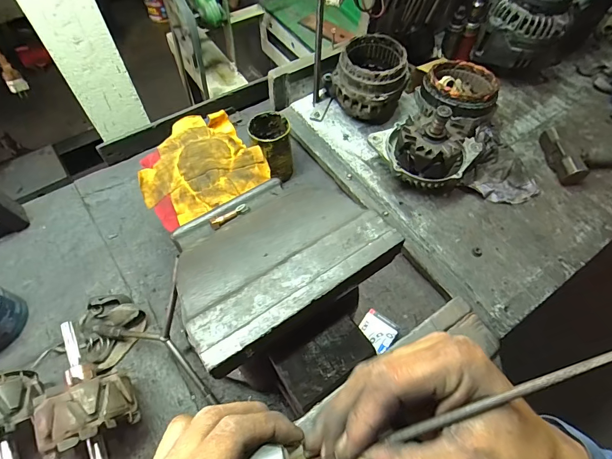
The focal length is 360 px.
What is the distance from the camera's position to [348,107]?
2.343 feet

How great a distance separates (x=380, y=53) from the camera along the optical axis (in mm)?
736

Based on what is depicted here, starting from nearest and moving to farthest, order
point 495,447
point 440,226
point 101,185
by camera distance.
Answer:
point 495,447 < point 440,226 < point 101,185

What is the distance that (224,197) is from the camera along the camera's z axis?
0.47 m

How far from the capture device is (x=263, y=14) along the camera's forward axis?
1.17 m

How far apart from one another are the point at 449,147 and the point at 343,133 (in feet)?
0.73

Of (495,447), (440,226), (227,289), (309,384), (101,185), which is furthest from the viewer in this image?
(101,185)

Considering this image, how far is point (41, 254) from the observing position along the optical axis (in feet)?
2.01

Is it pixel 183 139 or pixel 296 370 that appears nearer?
pixel 296 370

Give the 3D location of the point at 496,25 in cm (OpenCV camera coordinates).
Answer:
(37.8, -40.5, 72.0)

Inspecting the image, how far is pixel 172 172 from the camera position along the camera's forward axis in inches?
19.32

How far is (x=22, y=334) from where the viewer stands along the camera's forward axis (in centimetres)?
53.8

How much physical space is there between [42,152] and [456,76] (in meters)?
0.99

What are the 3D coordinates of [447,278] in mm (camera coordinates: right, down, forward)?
(227, 78, 581)

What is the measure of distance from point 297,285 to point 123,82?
25.80 inches

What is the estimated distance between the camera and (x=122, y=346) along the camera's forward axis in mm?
540

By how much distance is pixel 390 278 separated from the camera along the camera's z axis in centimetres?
60.9

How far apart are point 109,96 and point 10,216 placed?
0.30 metres

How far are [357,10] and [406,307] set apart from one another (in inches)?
23.15

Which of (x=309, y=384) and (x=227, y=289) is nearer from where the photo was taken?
(x=227, y=289)

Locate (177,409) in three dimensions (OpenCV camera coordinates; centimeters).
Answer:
(-17.6, 24.6, 49.5)

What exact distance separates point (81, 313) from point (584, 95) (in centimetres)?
109.2

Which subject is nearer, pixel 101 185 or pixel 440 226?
pixel 440 226
